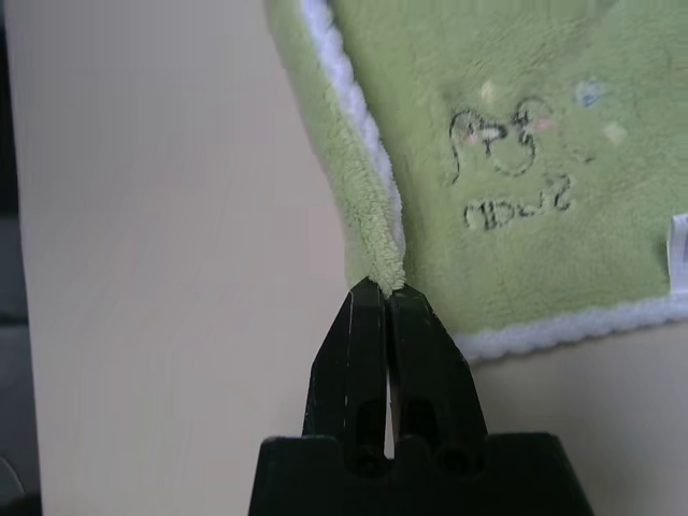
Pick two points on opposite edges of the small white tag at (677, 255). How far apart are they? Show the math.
Physical span: about 2.8 cm
Edges: (677, 215), (677, 294)
Apparent span = 294 - 215 = 79 px
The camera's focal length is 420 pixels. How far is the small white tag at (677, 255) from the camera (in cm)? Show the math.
Distance = focal length * physical span / apparent span = 420 * 2.8 / 79 = 14.9 cm
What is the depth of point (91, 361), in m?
0.168
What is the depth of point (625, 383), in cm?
14.8
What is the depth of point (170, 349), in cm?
16.5
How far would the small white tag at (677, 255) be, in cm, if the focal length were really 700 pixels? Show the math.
Distance = focal length * physical span / apparent span = 700 * 2.8 / 79 = 24.8 cm
